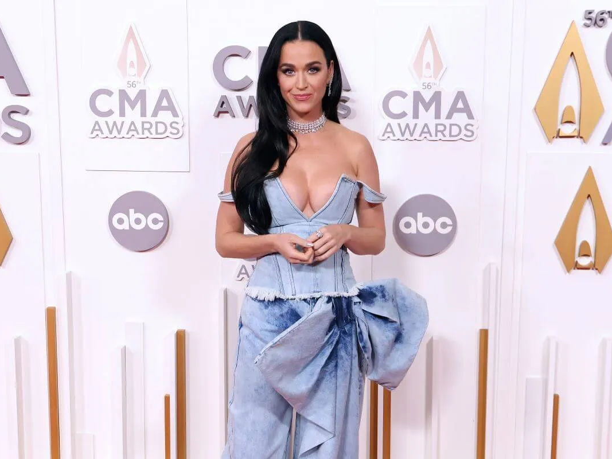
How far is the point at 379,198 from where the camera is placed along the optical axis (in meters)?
1.71

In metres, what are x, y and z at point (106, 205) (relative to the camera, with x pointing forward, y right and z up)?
(2.30, -0.75, 0.09)

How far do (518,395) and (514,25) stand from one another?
1369mm

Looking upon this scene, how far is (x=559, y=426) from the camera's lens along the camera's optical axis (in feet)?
7.73

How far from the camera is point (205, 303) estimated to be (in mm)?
2322

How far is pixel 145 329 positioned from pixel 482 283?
128 centimetres

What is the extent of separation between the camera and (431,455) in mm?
2358

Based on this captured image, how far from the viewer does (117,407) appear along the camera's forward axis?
7.71ft

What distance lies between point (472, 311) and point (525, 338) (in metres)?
0.23

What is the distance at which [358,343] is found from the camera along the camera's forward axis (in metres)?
1.64

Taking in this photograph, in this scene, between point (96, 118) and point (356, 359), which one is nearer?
point (356, 359)

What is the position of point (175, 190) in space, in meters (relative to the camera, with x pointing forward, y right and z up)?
(2.27, -0.48, 0.14)

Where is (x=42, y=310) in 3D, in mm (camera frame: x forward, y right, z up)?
(2348, -1010, -309)

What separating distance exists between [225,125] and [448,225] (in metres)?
0.89

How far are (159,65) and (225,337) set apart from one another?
103cm

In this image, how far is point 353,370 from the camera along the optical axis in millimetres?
1615

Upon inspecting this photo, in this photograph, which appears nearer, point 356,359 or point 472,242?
point 356,359

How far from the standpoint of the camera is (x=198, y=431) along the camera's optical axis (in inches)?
93.9

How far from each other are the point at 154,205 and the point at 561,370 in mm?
1661

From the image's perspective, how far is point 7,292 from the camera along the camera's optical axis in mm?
2346

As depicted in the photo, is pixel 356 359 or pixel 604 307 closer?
pixel 356 359
